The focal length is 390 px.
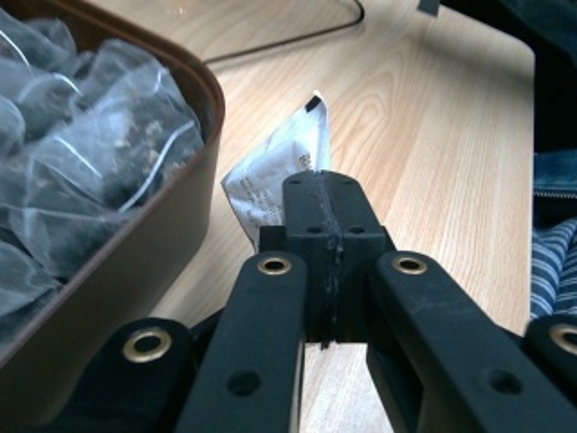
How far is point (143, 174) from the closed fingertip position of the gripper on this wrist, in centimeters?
5.4

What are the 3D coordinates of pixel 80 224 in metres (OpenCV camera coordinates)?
(-0.055, 0.002, 0.103)

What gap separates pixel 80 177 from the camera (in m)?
0.12

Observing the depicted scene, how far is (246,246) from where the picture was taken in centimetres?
18.1

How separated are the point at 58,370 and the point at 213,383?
0.07 m

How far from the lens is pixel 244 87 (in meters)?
0.25

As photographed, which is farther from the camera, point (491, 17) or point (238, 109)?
point (491, 17)

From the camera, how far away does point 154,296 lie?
0.15 meters

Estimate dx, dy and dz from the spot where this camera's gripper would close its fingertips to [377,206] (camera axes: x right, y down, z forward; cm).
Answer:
(4.4, -0.1, 10.7)

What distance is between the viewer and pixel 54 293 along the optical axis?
0.10 meters

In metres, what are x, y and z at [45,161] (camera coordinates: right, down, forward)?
(-0.071, -0.016, 0.114)

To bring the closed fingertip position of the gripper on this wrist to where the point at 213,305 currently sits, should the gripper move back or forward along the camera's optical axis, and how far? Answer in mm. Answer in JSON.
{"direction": "forward", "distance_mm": 53}

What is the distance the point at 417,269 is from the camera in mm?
77

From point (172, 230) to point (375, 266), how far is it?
0.239ft

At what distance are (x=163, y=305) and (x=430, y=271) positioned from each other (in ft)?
0.38

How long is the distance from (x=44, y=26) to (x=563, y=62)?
1.404ft

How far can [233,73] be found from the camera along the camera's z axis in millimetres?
257

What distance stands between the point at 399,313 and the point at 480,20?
462 mm

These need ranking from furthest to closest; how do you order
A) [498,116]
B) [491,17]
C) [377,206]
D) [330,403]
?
[491,17] → [498,116] → [377,206] → [330,403]

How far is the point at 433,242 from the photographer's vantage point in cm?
20.8

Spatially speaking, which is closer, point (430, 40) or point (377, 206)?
point (377, 206)

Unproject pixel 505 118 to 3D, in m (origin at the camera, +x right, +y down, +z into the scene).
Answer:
(0.170, -0.077, 0.305)

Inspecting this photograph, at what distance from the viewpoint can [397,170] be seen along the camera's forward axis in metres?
0.24

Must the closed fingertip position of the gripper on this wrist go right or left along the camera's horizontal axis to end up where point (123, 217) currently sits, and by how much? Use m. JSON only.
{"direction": "left", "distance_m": 0.052}

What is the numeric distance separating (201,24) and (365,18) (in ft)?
0.50

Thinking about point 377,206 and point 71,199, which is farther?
point 377,206

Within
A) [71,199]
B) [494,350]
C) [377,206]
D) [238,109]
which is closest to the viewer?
[494,350]
